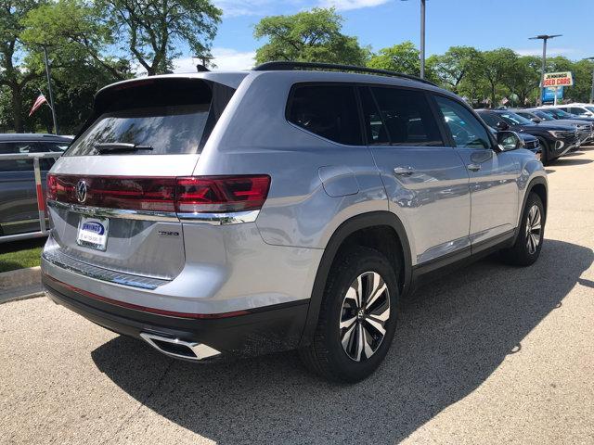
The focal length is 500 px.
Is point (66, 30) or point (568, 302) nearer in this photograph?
point (568, 302)

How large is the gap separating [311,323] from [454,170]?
6.04 feet

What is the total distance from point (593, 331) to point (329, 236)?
241 centimetres

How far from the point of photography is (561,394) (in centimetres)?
290

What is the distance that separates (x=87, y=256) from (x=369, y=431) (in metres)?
1.80

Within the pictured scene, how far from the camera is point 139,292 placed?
2.45 meters

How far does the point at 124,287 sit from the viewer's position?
2512 mm

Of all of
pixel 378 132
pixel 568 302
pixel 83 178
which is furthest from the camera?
pixel 568 302

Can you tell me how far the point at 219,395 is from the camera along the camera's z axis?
9.75 feet

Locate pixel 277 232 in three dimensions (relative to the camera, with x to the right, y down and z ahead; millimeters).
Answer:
(-97, 47, 2441)

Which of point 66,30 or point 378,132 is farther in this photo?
point 66,30

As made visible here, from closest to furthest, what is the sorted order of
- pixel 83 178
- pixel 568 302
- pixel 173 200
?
pixel 173 200 → pixel 83 178 → pixel 568 302

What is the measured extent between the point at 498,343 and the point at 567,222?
489cm

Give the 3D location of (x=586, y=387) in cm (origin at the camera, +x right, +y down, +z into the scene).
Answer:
(171, 98, 296)

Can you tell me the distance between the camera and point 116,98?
315 cm

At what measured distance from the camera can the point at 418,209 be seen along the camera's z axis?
338 cm

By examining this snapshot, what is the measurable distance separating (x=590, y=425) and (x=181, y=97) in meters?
2.76

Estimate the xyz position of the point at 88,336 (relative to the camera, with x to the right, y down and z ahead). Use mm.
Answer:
(-1588, 874, 3824)

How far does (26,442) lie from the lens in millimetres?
2594

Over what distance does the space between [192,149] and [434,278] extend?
2129mm

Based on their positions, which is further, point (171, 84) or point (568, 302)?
point (568, 302)

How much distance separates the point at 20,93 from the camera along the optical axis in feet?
144

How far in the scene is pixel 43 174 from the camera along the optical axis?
664cm
